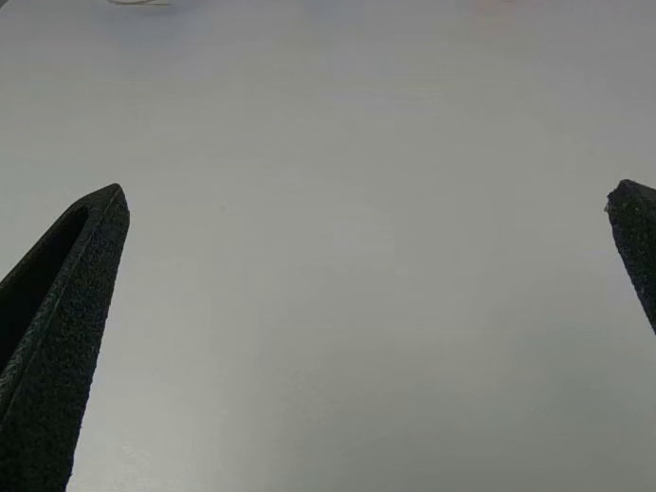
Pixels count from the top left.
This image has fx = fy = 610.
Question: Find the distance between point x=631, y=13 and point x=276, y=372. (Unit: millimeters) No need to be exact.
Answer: About 424 mm.

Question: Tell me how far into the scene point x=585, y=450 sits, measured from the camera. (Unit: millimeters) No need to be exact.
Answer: About 224 mm.

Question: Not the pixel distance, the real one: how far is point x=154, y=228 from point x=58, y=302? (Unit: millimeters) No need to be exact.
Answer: About 226 mm.

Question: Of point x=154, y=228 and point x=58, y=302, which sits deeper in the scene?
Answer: Point x=154, y=228.

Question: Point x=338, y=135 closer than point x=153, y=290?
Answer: No.

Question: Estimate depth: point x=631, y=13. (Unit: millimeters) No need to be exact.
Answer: About 480 mm.

